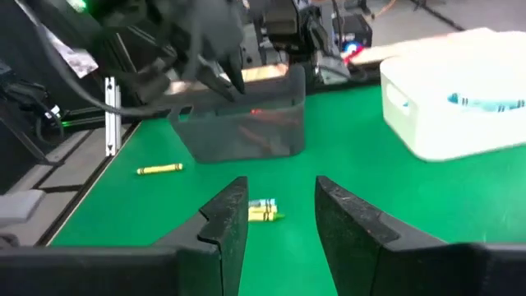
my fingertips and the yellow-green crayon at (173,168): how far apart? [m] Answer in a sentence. The distance from the fingertips to the yellow-green crayon at (173,168) is 0.341 metres.
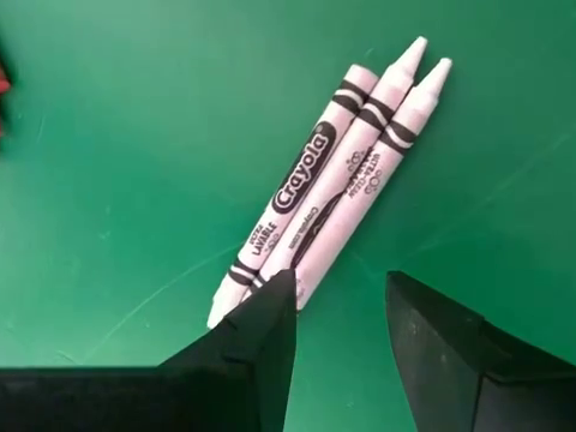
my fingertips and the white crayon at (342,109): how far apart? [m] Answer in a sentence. The distance from the fingertips to the white crayon at (342,109) is 0.049 metres.
